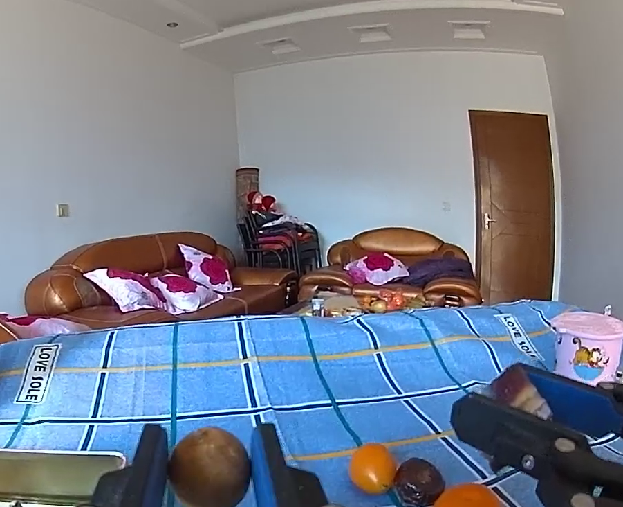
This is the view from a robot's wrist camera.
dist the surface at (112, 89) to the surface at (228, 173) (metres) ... 1.80
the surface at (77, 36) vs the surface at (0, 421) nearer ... surface at (0, 421)
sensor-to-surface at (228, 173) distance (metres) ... 4.58
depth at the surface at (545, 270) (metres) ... 4.01
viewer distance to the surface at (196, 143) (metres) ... 4.03
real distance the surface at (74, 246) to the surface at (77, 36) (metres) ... 1.67
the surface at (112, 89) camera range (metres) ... 2.96
